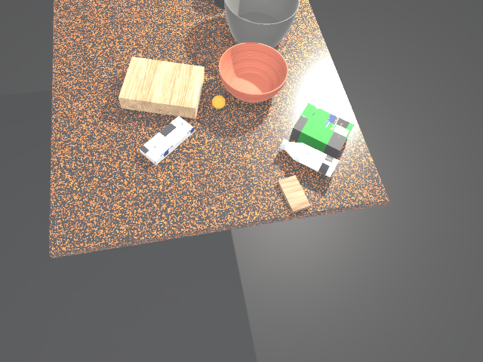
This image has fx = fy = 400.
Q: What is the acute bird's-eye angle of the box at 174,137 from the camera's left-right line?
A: approx. 50 deg
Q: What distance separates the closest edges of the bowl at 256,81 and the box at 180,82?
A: approx. 2.0 inches
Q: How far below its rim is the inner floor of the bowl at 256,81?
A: approx. 3.3 inches
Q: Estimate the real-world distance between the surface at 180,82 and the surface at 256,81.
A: approx. 9.6 inches
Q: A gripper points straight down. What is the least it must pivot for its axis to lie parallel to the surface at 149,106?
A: approx. 0 deg
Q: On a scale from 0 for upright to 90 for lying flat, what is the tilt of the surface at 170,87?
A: approx. 90 deg
